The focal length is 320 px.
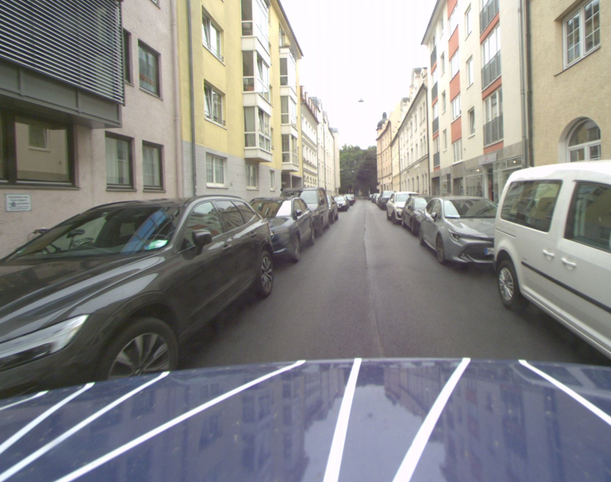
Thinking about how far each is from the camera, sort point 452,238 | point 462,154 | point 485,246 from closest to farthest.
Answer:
point 485,246 → point 452,238 → point 462,154

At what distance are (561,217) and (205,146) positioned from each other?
11676 mm

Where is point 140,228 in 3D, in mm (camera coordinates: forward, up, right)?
(3697, 155, -1671)

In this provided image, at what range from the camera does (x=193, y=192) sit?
11.3 metres

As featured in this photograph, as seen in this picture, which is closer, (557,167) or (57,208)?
(57,208)

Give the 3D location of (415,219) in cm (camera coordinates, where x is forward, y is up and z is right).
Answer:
(1104, 75, 397)

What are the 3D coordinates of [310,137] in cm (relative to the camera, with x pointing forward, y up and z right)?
(3467, 1143, 66)

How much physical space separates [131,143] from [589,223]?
9491mm

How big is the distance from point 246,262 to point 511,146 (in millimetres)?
11528

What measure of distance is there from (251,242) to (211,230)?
0.93 meters

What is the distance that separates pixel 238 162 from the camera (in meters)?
15.0

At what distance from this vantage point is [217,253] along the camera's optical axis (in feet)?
13.2

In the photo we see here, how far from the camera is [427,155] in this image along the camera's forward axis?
86.7 feet

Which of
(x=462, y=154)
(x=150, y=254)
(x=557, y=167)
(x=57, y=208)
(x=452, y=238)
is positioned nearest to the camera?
(x=150, y=254)

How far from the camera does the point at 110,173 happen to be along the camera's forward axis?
8.58m

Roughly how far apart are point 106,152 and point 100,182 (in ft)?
3.69

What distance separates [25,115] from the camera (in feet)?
18.9

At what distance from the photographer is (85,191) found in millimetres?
7484

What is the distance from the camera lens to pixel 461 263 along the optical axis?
5639 millimetres

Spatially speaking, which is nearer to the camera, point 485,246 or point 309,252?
point 485,246

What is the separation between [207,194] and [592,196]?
463 inches

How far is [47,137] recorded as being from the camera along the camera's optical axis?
716 cm

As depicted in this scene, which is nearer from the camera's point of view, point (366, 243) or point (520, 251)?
point (520, 251)
